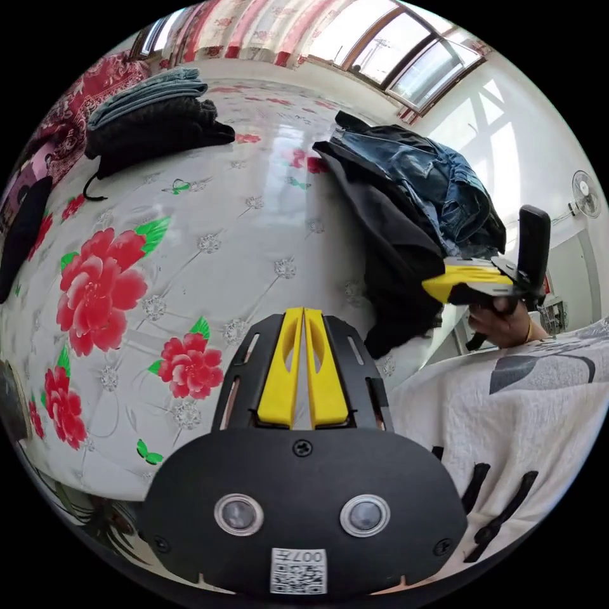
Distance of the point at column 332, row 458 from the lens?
About 4 centimetres.
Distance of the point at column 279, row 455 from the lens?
About 4 centimetres.
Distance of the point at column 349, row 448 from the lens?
About 5 centimetres.
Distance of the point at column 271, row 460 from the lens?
About 4 centimetres.
